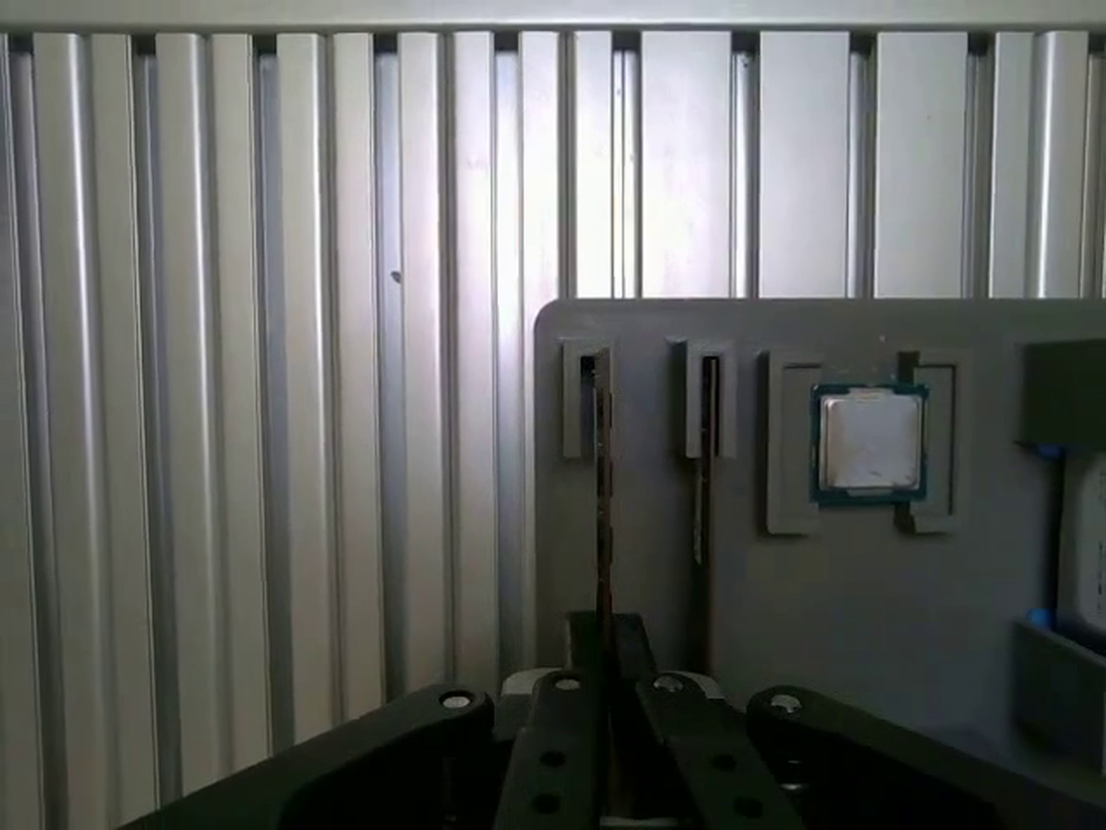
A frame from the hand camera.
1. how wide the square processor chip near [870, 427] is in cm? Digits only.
3.5
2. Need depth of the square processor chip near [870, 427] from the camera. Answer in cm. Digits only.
21.1
